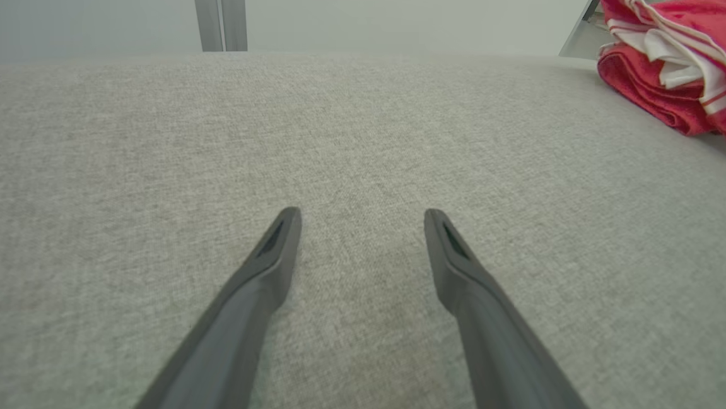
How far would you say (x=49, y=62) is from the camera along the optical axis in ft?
0.58

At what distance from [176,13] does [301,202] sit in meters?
0.52

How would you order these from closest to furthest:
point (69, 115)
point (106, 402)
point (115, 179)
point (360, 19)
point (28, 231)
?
point (106, 402) → point (28, 231) → point (115, 179) → point (69, 115) → point (360, 19)

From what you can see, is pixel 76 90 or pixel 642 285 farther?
pixel 76 90

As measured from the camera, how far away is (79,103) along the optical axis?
0.14 metres

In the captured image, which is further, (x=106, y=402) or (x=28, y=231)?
(x=28, y=231)

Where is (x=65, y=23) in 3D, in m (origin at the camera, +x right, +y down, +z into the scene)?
(-0.418, -0.255, 0.390)

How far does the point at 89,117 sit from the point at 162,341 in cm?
12.4

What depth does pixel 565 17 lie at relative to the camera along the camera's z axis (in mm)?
862

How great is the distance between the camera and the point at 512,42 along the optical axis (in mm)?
830

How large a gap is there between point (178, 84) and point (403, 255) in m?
0.16

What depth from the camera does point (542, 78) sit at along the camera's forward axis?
0.29m

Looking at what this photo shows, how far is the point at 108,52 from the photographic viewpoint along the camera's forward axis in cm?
43.7

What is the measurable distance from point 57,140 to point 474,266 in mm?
169

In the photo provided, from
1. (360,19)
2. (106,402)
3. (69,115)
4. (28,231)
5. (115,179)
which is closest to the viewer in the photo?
(106,402)

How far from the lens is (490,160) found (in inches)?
6.42

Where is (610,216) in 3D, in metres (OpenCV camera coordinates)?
(0.118, 0.006, 0.147)

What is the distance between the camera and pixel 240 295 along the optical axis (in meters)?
0.07

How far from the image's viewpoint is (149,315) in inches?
3.16

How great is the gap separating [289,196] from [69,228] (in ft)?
0.24

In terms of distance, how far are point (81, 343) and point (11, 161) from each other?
0.09 metres

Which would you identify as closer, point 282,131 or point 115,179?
point 115,179

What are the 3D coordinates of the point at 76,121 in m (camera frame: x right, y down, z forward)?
(-0.132, -0.038, 0.132)
